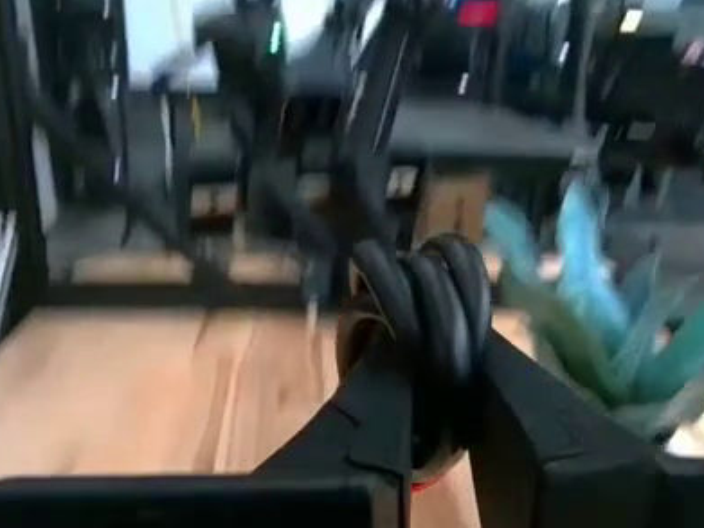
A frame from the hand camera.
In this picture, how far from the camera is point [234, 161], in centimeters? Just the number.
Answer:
38.6
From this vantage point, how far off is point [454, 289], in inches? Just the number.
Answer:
3.8
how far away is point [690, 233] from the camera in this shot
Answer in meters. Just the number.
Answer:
3.689
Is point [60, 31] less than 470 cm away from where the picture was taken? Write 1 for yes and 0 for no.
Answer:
1
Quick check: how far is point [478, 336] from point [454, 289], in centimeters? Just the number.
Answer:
0.9
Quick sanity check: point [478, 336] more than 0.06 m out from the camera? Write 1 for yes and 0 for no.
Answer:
1
